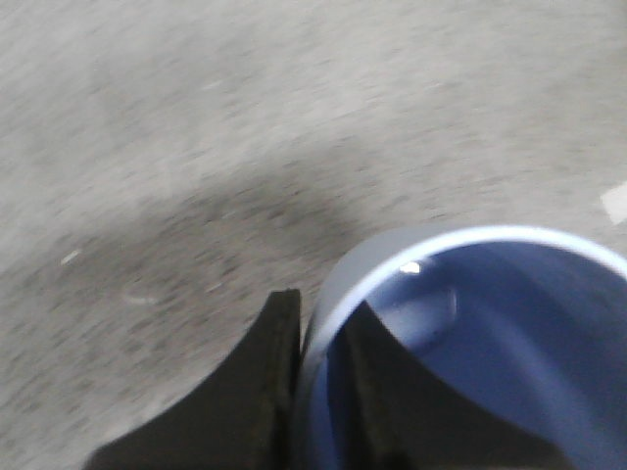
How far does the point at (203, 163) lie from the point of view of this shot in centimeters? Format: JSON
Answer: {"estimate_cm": 22.4}
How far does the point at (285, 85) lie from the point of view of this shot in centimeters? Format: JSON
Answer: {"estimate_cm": 24.1}
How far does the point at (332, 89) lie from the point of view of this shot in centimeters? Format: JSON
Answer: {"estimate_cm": 24.7}
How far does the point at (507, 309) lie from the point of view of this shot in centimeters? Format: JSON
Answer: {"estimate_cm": 15.6}
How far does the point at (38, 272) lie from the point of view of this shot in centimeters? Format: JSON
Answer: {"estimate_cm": 20.0}
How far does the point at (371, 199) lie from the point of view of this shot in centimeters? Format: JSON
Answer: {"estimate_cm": 24.3}
